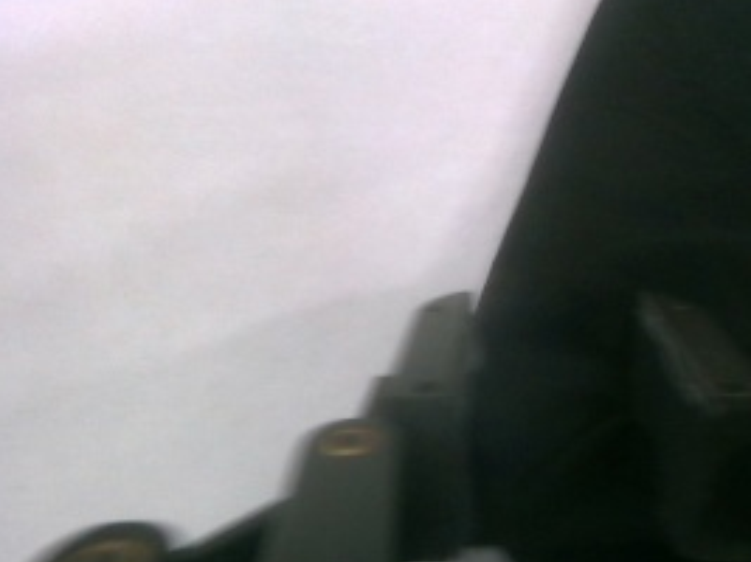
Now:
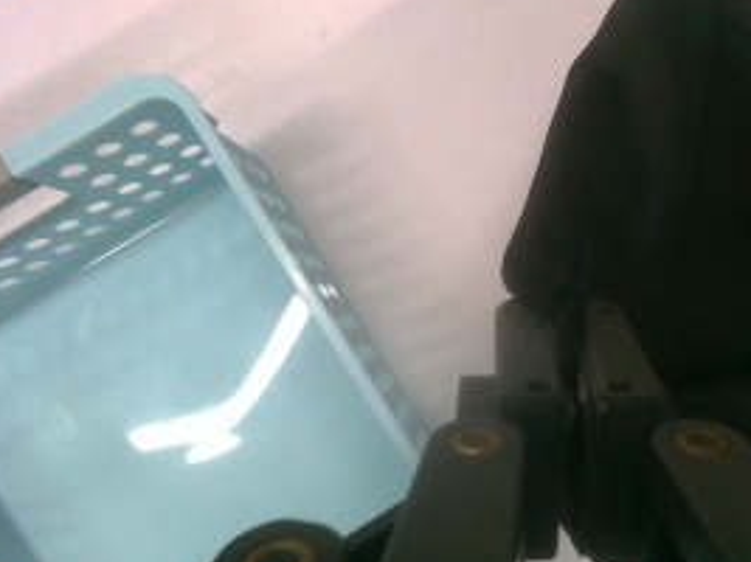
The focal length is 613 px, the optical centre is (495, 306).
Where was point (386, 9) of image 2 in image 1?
out of view
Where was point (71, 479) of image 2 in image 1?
out of view
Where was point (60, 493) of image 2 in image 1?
out of view
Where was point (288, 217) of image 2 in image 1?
out of view
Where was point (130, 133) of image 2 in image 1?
out of view
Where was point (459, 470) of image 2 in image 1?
on the gripper
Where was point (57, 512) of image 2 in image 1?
out of view
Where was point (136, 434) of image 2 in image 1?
out of view
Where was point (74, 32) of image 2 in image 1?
out of view
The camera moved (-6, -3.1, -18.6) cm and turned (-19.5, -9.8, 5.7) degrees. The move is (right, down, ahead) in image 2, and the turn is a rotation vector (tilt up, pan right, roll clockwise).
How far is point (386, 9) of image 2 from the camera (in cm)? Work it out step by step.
In image 1: out of view, so can't triangulate
Depth by eye ≈ 28.3 cm
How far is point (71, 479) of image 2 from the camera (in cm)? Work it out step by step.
In image 1: out of view, so can't triangulate
Depth by eye ≈ 28.5 cm
